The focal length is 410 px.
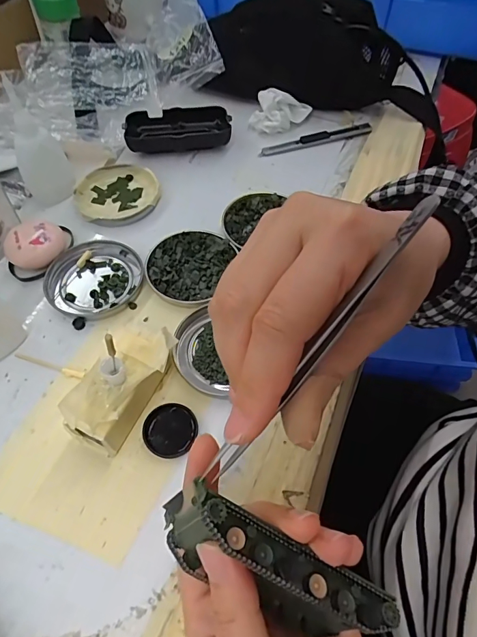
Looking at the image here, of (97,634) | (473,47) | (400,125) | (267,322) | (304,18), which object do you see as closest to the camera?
(267,322)

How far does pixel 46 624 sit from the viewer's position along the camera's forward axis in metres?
0.222

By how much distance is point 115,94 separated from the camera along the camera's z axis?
471 mm

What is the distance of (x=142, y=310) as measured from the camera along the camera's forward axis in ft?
1.099

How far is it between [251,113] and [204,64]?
0.251 ft

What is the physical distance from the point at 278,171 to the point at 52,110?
0.257 m

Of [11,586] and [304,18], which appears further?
[304,18]

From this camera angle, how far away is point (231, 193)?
441 mm

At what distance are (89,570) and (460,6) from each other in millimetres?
678

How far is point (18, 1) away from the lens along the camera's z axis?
0.490m

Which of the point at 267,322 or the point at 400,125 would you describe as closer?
the point at 267,322

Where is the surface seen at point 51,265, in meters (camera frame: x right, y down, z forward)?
(-0.159, -0.045, 0.351)

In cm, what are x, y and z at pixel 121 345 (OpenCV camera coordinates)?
(-7.9, 1.8, 27.8)

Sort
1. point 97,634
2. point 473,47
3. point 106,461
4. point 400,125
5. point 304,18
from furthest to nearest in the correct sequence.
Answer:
1. point 473,47
2. point 400,125
3. point 304,18
4. point 106,461
5. point 97,634

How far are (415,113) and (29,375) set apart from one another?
1.615 feet

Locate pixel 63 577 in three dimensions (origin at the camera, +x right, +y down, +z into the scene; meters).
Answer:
(-0.100, 0.148, 0.234)

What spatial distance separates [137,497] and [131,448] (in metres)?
0.031

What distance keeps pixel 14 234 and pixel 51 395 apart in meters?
0.149

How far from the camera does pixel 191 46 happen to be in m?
0.488

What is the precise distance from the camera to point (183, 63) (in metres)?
0.488

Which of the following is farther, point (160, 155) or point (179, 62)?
point (179, 62)

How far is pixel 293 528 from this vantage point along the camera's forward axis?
0.531 ft

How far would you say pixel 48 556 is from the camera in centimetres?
24.0
